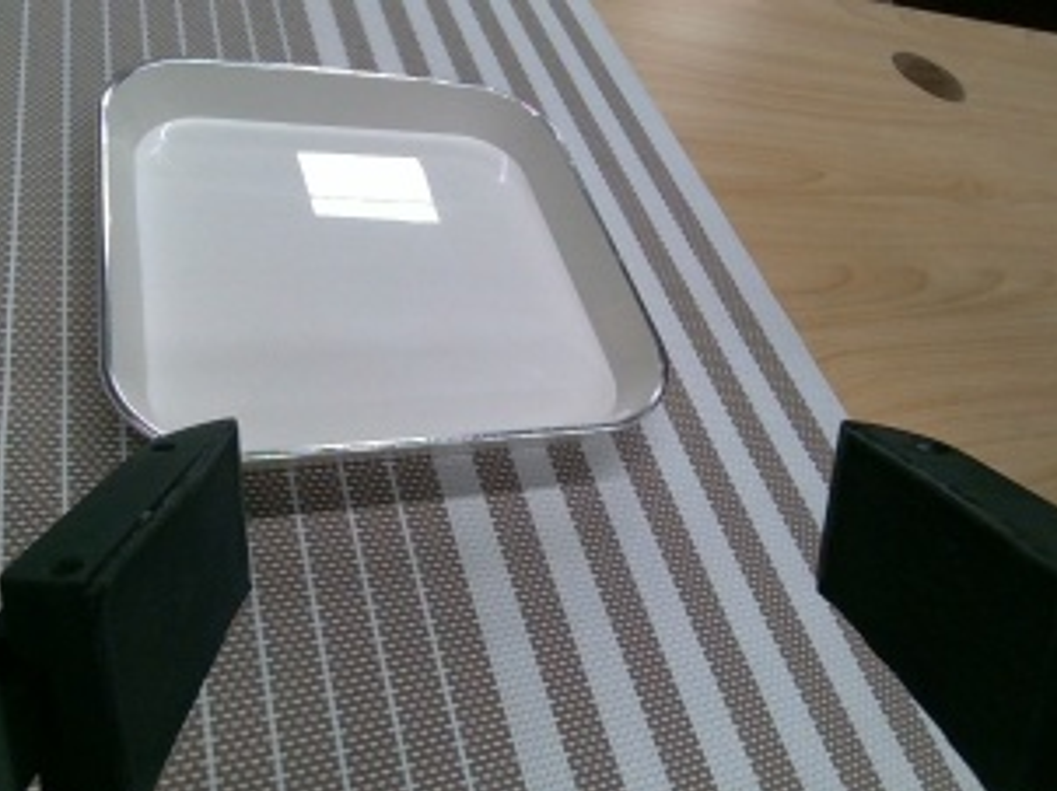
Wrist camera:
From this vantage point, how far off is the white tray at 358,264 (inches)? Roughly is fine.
9 inches
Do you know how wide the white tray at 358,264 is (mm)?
152 millimeters
